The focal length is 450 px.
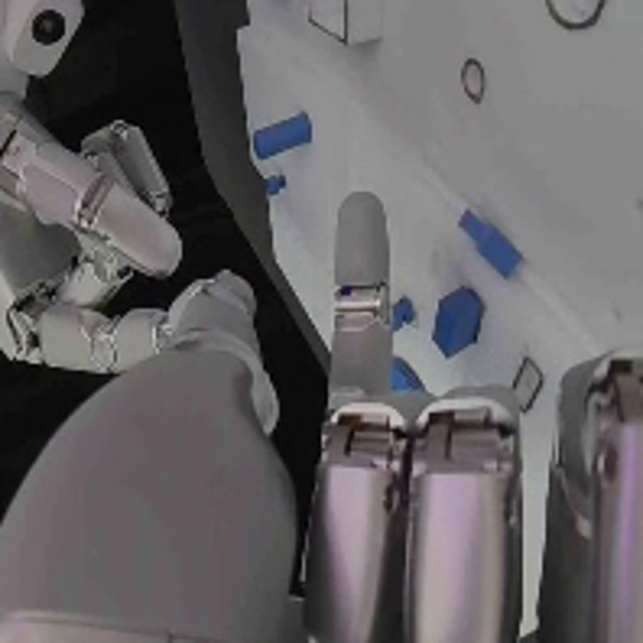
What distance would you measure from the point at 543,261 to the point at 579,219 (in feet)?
0.07

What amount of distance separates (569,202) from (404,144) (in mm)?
95

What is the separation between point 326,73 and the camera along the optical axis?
246mm

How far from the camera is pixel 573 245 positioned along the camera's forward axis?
13.2 centimetres

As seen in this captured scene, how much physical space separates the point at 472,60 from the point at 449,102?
2.1 centimetres

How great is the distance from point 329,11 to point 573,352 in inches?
6.20

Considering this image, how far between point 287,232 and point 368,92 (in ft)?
0.60

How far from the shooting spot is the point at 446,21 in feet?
0.49

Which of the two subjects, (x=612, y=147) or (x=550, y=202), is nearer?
(x=612, y=147)

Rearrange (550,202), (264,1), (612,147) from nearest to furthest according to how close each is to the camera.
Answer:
(612,147) < (550,202) < (264,1)

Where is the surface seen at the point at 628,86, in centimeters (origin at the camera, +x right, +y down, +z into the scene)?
(8.4, -5.2, 9.7)

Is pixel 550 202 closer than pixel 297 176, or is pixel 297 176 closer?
pixel 550 202

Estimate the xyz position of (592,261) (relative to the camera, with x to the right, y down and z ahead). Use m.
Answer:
(0.088, -0.016, 0.127)

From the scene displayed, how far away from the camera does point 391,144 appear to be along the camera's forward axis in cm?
21.4

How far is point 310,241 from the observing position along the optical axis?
349 mm

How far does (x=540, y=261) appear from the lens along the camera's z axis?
0.15m

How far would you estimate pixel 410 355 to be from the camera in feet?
0.89

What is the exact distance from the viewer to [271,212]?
408 millimetres

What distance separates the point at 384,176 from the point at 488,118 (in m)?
0.09

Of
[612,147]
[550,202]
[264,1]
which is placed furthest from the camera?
[264,1]

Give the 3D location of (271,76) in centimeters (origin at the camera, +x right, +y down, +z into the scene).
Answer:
(-3.4, -14.0, 29.3)

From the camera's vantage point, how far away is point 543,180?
134 millimetres

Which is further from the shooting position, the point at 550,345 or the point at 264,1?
the point at 264,1
